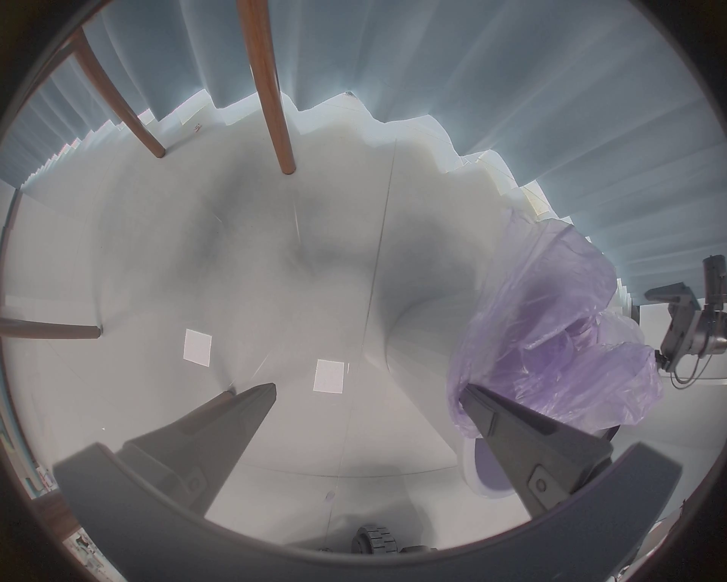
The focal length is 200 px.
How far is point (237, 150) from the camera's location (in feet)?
1.006

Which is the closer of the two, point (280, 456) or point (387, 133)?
point (280, 456)

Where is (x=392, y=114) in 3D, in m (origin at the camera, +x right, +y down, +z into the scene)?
(0.059, -0.361, 0.311)

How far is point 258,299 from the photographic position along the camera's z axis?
0.300m

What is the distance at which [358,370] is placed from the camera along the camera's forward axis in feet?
1.056

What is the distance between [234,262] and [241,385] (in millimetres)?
209

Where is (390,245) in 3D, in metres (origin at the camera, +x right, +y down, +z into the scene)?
(0.049, -0.084, 0.349)

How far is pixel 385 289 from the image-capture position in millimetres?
341

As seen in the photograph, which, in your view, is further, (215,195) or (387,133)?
(387,133)

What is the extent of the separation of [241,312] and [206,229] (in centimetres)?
16.8

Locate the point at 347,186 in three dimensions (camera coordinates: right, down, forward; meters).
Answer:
(-0.030, -0.198, 0.342)

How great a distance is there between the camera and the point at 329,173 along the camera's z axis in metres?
0.338

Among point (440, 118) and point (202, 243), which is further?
point (440, 118)

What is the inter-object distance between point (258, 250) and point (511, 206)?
0.616 m

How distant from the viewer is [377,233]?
346 mm

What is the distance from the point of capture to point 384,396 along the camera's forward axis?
326 mm

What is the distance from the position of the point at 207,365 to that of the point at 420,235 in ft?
1.488

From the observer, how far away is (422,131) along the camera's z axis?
1.294 feet

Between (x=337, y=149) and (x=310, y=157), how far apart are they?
0.195 ft

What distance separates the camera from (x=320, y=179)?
33.4cm

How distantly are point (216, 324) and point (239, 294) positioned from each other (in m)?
0.065
